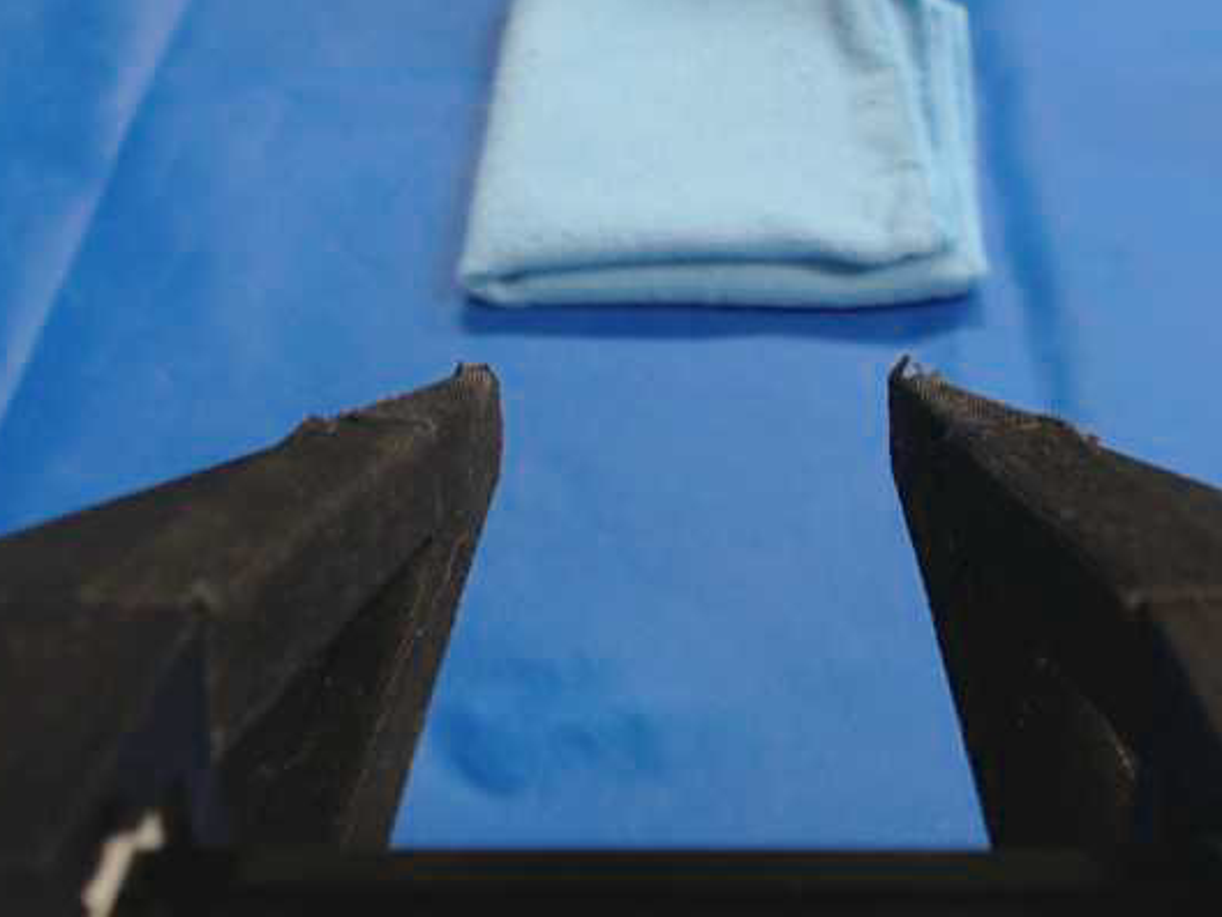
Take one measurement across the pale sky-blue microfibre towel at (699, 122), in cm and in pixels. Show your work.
Real size ≈ 15.3 cm
Edges: (485, 135), (971, 107)
Size in the image = √((971 - 485)² + (135 - 107)²) = 487 px
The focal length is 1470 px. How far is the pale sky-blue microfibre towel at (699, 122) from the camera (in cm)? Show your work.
Depth = focal length · real size / size in the image = 1470 · 15.3 / 487 = 46.2 cm
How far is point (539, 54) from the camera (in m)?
0.478
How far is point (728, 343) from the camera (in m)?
0.406
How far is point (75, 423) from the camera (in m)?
0.385
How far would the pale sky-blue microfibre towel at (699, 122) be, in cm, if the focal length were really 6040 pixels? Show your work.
Depth = focal length · real size / size in the image = 6040 · 15.3 / 487 = 189.8 cm
